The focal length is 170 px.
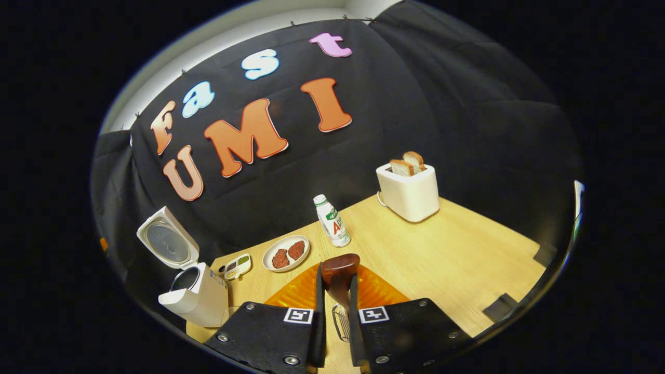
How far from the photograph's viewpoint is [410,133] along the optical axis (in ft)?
2.514

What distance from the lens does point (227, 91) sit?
22.26 inches

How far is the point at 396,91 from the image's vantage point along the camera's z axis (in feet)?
2.269

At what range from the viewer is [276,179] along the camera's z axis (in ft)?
2.414

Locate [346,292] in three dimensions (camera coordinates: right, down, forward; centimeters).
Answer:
(1.0, 8.8, 10.5)

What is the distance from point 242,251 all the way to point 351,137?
0.855 metres

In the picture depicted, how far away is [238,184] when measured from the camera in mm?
714

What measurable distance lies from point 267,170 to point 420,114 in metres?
0.857

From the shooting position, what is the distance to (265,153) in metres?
0.692

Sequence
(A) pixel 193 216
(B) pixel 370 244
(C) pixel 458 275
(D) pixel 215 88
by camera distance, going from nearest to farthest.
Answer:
(C) pixel 458 275
(B) pixel 370 244
(D) pixel 215 88
(A) pixel 193 216

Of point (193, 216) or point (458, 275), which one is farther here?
point (193, 216)

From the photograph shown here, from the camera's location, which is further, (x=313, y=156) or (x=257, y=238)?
(x=257, y=238)

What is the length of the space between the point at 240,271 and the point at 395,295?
68.4 centimetres

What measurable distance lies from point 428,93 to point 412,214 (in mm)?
797

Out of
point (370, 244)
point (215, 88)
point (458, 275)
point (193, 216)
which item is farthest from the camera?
point (193, 216)

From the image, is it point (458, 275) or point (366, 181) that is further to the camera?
point (366, 181)

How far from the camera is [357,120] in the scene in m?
0.714

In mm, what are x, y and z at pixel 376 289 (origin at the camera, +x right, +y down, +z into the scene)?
(27, 72, 88)

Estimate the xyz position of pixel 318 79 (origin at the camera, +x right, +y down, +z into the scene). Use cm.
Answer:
(-7.5, -60.3, 62.9)

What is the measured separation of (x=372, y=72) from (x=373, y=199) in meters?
0.747

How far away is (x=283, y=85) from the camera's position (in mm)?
612

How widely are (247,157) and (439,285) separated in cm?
84.7

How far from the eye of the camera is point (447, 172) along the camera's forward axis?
0.859 metres
